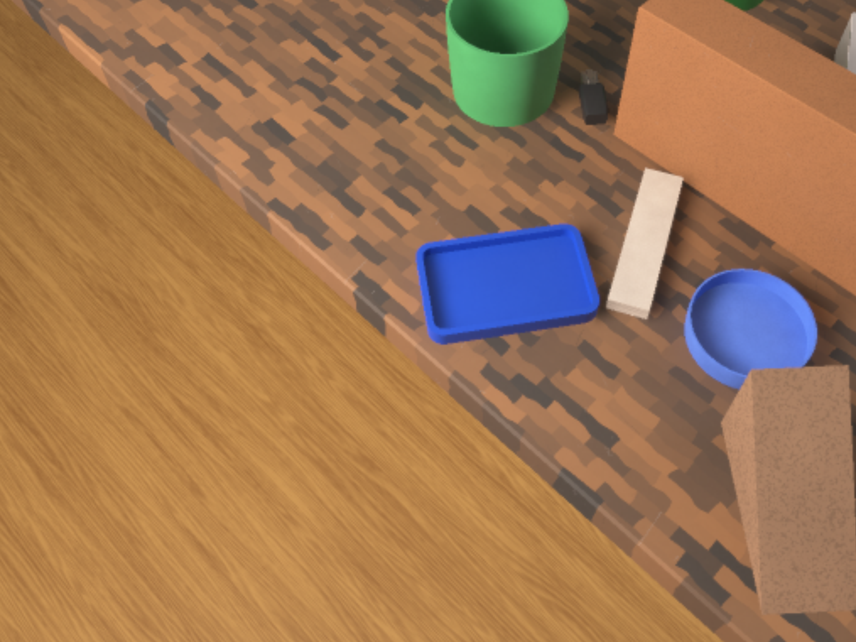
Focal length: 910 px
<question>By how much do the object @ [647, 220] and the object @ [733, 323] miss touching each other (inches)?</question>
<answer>about 0.9 inches</answer>
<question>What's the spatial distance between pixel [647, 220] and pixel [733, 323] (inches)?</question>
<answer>about 3.5 inches</answer>
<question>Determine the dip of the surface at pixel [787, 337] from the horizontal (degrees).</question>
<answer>about 0°</answer>
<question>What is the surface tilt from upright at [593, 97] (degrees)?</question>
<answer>about 89°</answer>
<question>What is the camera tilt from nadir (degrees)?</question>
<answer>about 30°</answer>
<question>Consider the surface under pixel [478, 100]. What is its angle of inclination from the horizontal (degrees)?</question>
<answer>about 86°</answer>
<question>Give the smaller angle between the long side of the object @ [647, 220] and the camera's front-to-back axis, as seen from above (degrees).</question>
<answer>about 24°</answer>
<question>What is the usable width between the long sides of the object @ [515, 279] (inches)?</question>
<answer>about 2.4 inches</answer>
